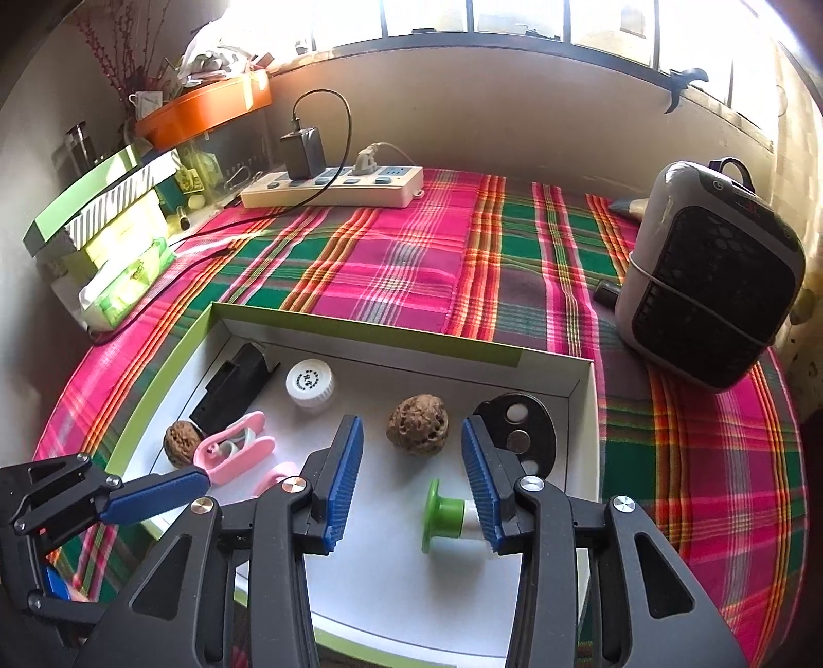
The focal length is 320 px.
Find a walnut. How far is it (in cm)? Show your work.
Position in the image: (418, 423)
Edge pixels: (411, 452), (427, 394)
Span in the image = sqrt((427 - 411)^2 + (452 - 394)^2) = 60 px
Actual span: about 2.7 cm
Depth = focal length * actual span / span in the image = 320 * 2.7 / 60 = 14.4 cm
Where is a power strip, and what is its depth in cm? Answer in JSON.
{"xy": [392, 186], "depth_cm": 30.7}
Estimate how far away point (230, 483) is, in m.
0.14
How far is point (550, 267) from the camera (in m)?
0.24
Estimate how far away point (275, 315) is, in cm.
17.7
